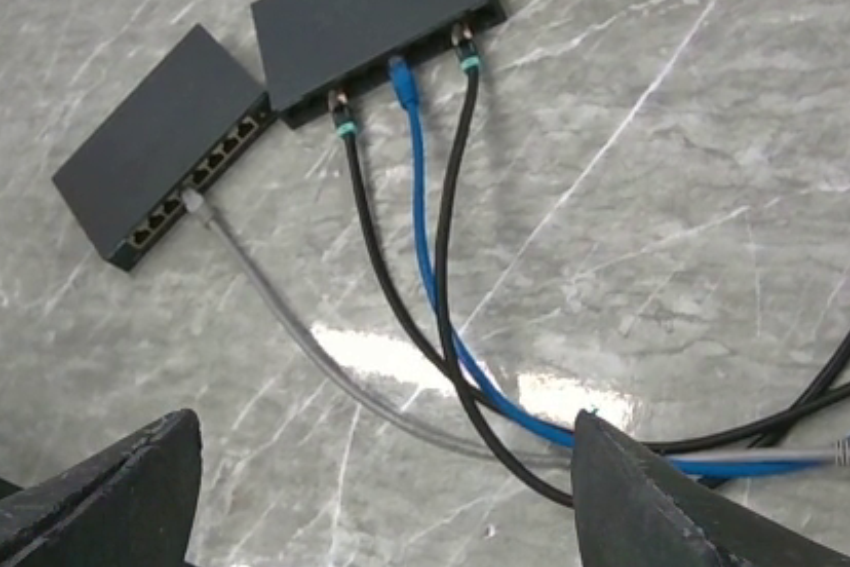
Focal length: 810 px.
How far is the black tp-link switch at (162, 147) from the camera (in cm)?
56.3
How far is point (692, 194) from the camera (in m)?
0.419
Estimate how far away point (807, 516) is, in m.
0.352
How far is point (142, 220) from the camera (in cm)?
54.4
